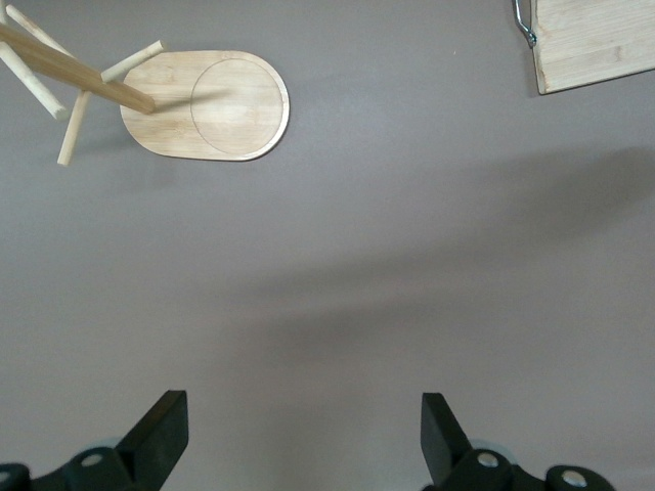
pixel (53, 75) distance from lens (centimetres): 33.4
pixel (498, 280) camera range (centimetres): 56.0
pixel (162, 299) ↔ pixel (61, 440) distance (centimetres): 28.2
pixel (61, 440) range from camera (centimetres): 60.1
